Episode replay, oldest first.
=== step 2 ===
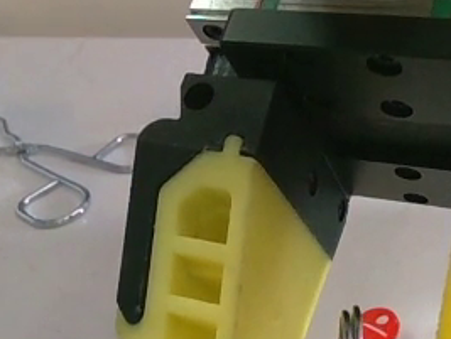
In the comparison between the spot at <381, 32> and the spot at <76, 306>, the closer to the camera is the spot at <381, 32>.
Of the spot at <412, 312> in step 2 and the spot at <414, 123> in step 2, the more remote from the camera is the spot at <412, 312> in step 2.
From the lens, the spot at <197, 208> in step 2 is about 12.6 centimetres away.
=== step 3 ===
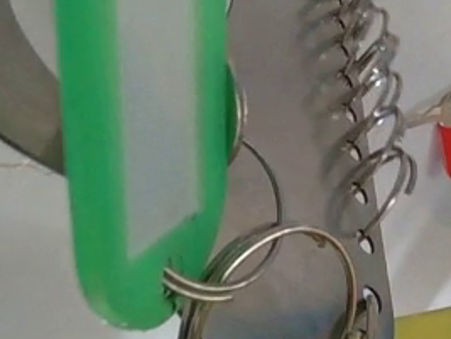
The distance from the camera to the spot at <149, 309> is 6.7 centimetres.
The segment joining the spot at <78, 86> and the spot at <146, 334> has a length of 23.9 centimetres.
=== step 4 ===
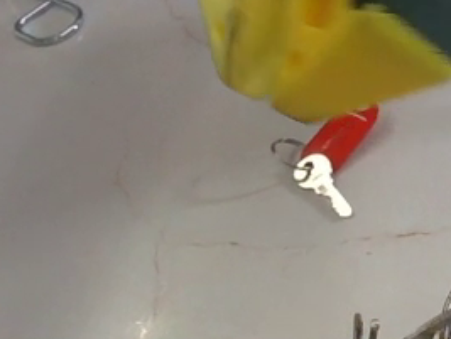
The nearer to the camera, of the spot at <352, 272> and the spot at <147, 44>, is the spot at <352, 272>.
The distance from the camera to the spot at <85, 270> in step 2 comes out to 38.8 centimetres.
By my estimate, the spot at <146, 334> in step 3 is 28.5 centimetres from the camera.
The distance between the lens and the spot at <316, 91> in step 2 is 13.2 centimetres.
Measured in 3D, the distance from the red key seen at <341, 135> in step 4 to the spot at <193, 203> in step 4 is 7.6 centimetres.
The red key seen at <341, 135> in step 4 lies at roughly 31.0 centimetres from the camera.
